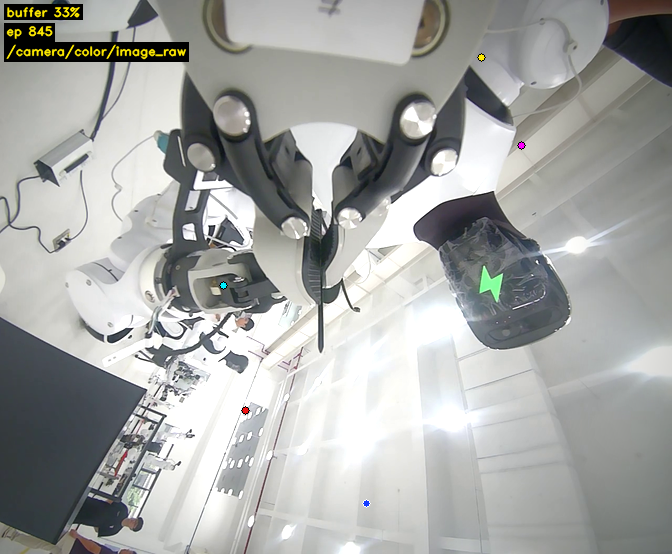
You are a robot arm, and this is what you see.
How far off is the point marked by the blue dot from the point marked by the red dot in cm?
~375 cm
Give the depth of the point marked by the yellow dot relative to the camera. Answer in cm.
~30 cm
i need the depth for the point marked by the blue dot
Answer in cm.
~315 cm
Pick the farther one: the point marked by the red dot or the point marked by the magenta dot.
the point marked by the red dot
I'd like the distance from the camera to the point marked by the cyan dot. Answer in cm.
~19 cm
